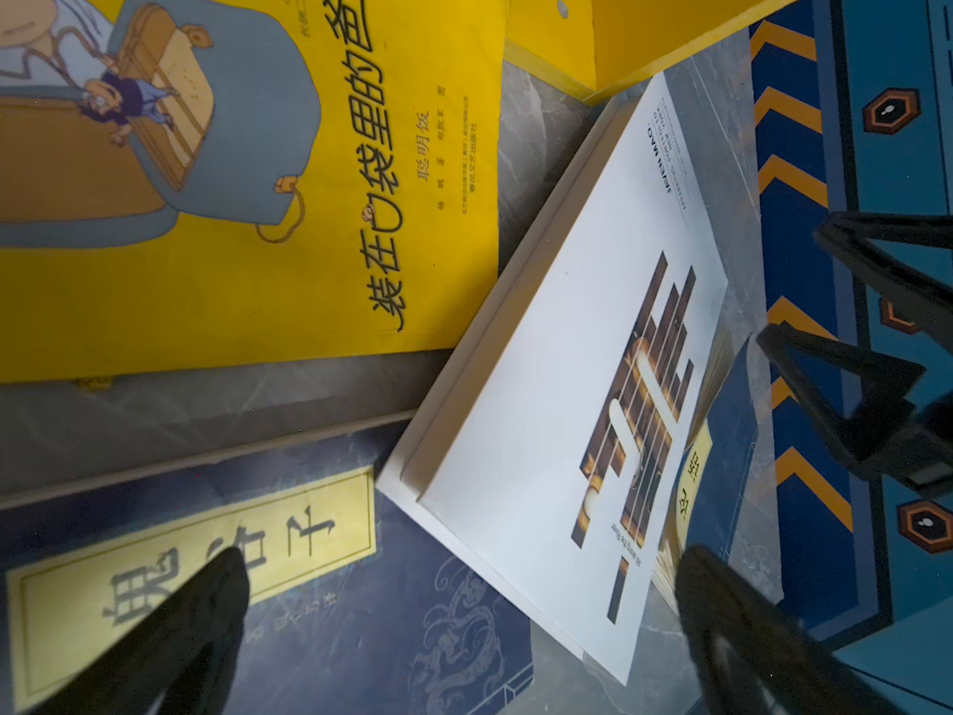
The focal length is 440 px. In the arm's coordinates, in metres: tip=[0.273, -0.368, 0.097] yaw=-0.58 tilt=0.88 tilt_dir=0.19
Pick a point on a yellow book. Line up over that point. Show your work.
Yellow book: pixel (180, 142)
Where the gripper would land: (328, 505)
Gap right in the image ≈ -0.046 m
Gap up in the image ≈ 0.101 m
Image right, in the arm's axes = (cos(yaw), sin(yaw)) = (cos(-0.58), sin(-0.58)) = (0.836, -0.548)
Image up, in the arm's axes = (-sin(yaw), cos(yaw)) = (0.548, 0.836)
Move = gap right × image right + gap up × image up = -0.046 × (0.836, -0.548) + 0.101 × (0.548, 0.836) = (0.017, 0.110) m
Target = tip + move = (0.273, -0.368) + (0.017, 0.110) = (0.290, -0.258) m
Distance to move = √(0.017² + 0.110²) = 0.111 m
Already lined up (within 0.02 m)? 0.111 ≥ 0.02, so no
